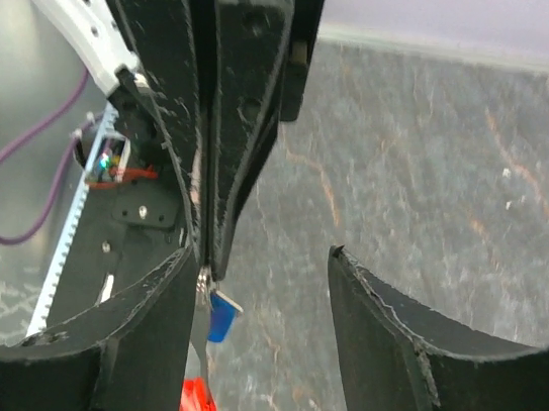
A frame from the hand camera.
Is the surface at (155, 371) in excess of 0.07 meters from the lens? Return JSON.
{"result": true}
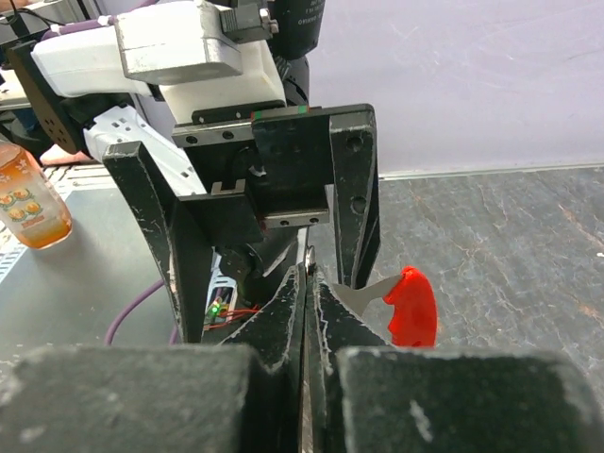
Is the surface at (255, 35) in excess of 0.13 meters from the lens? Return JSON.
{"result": true}
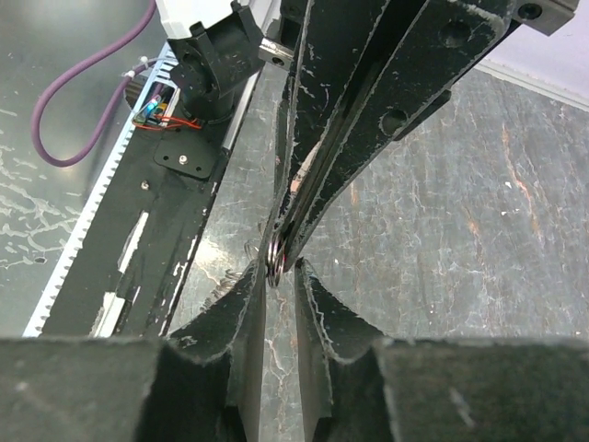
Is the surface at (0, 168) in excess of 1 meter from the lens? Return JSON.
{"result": false}
